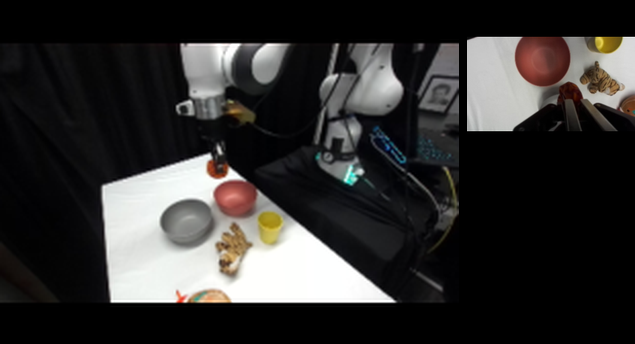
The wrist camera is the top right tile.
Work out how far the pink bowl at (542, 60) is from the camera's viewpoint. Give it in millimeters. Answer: 341 mm
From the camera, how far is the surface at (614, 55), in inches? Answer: 13.3 in
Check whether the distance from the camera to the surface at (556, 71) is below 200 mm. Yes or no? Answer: no
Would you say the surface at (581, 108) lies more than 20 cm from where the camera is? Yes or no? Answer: no
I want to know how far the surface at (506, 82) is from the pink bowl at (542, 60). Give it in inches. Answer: 6.7 in
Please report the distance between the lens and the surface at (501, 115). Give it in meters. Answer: 0.399 m
